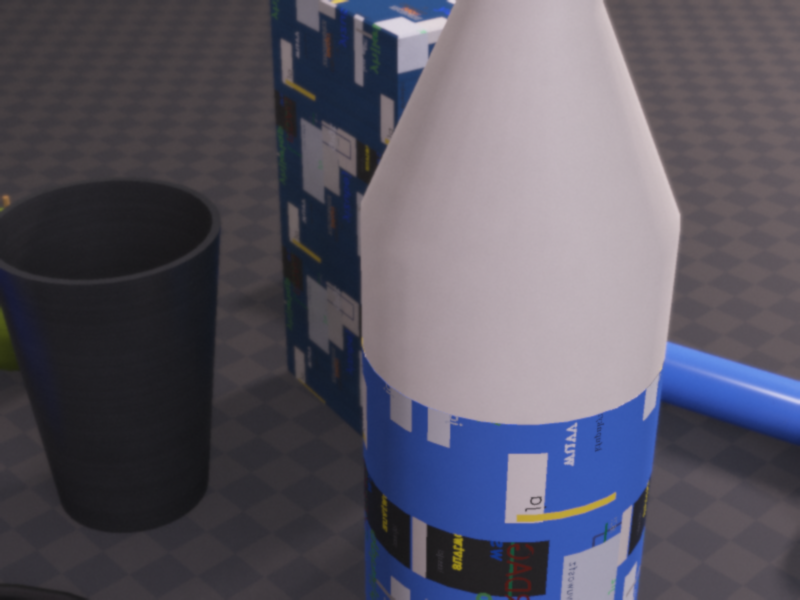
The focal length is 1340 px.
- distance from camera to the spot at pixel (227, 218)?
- The camera is separated from the spot at pixel (227, 218) by 73.0 cm.
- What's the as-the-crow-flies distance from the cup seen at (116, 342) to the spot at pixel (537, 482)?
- The 3D distance between the cup seen at (116, 342) and the spot at pixel (537, 482) comes to 18.8 cm.
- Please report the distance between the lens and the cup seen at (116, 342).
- The z-distance from the camera to the cup seen at (116, 342) is 45.1 cm.
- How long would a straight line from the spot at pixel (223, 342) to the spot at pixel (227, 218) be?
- From the spot at pixel (223, 342) to the spot at pixel (227, 218) it is 12.8 cm.
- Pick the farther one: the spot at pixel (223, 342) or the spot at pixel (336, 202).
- Of the spot at pixel (223, 342) and the spot at pixel (336, 202), the more remote from the camera is the spot at pixel (223, 342).
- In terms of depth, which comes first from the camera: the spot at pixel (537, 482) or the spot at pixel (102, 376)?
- Looking at the spot at pixel (537, 482) and the spot at pixel (102, 376), what sits nearer the lens is the spot at pixel (537, 482).
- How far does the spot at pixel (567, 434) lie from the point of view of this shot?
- The estimated depth of the spot at pixel (567, 434) from the camera is 31.0 cm.
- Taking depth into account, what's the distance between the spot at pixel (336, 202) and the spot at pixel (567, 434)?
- Measured point to point, the spot at pixel (336, 202) and the spot at pixel (567, 434) are 22.6 cm apart.
